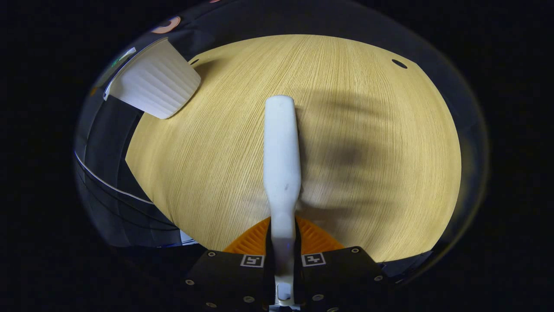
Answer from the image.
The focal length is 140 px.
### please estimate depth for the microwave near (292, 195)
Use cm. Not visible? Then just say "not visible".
not visible

### Locate the wooden desktop with one point. Not visible? Then just say "not visible".
(368, 143)

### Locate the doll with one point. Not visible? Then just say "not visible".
not visible

### Please tell me the depth of pixel (230, 117) as seen from the camera. Use cm.
Approximately 20.7 cm.

